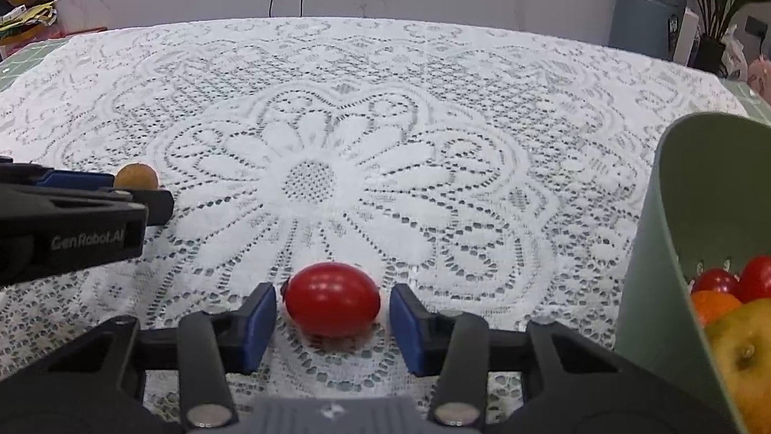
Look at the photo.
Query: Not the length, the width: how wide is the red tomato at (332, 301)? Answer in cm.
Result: 3.3 centimetres
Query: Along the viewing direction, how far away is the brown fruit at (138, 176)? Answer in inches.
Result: 8.4 inches
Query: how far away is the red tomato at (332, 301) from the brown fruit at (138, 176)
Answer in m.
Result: 0.140 metres
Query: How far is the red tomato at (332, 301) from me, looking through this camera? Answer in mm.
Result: 135 millimetres
